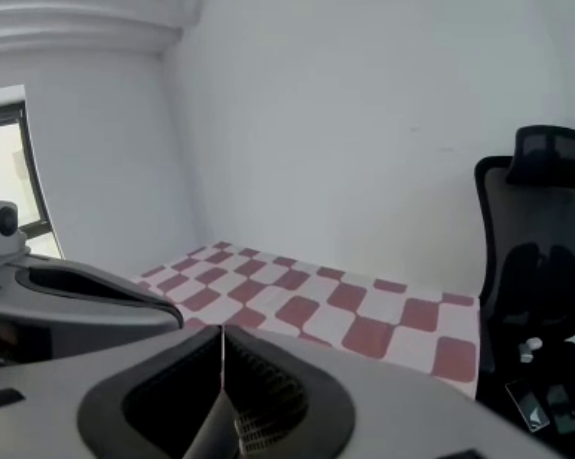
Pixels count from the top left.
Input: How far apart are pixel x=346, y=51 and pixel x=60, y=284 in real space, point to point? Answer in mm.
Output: 1138 millimeters
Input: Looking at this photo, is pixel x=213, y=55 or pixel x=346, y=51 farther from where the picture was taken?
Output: pixel x=213, y=55
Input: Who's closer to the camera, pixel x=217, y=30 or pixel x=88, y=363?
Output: pixel x=88, y=363
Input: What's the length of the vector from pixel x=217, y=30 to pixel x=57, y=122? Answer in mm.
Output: 1118 millimeters
